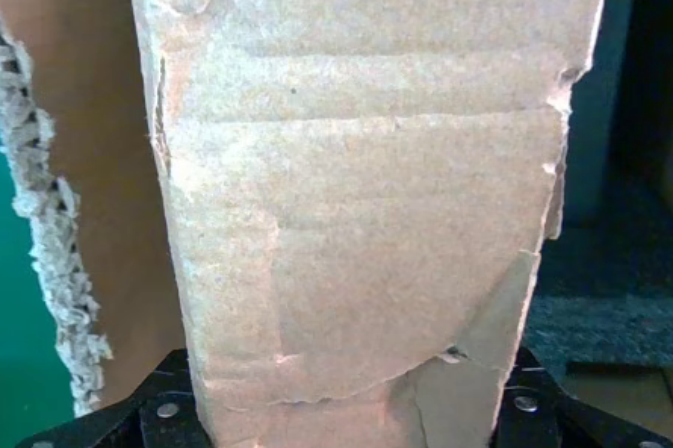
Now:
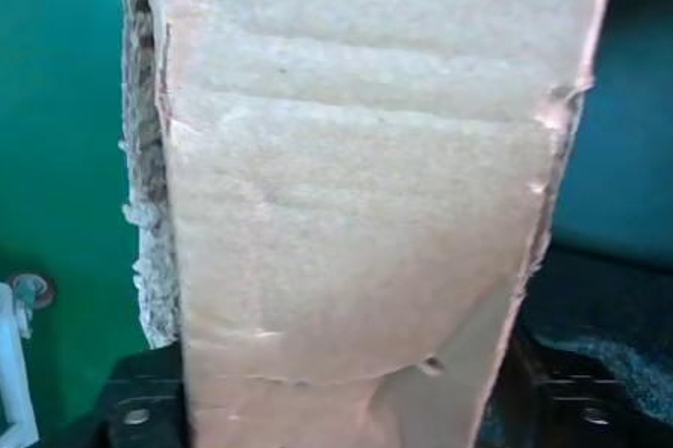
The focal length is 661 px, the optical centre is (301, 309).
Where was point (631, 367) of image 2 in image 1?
hidden
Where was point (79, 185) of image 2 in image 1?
out of view
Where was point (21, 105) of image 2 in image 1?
out of view
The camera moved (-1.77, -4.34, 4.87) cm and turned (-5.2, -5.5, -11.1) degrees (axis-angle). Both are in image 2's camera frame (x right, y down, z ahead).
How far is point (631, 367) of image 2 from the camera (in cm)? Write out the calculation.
Match in image 1: hidden, so can't triangulate
Depth by eye ≈ 30.9 cm
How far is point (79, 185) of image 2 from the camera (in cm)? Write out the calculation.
Match in image 1: out of view, so can't triangulate
Depth by eye ≈ 132.1 cm
